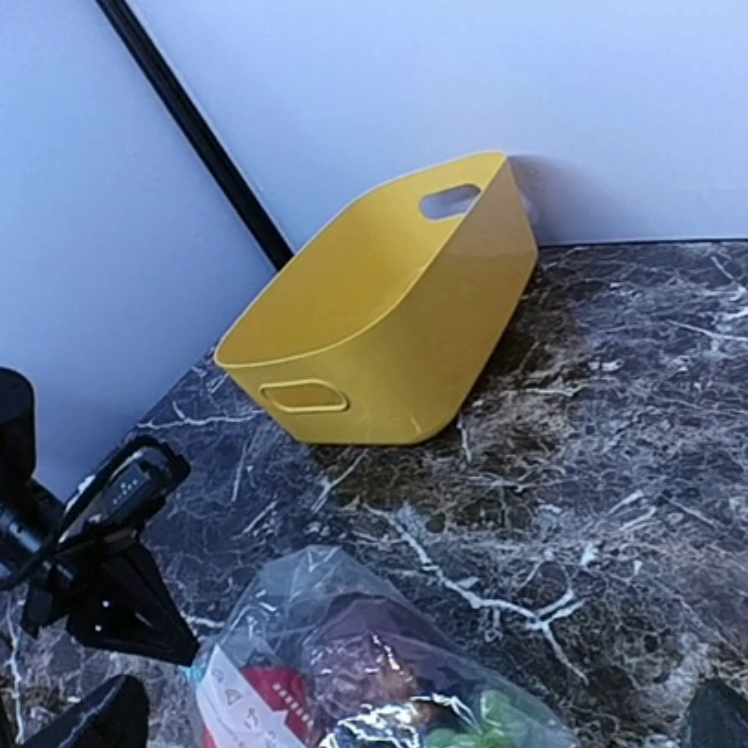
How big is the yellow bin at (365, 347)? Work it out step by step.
Real size ≈ 29.9 cm
Edge pixels: (285, 427), (519, 192)
Size in the image = √((519 − 285)² + (427 − 192)²) = 332 px
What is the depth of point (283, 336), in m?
0.587
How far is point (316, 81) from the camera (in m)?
0.691
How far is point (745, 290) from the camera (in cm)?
43.5
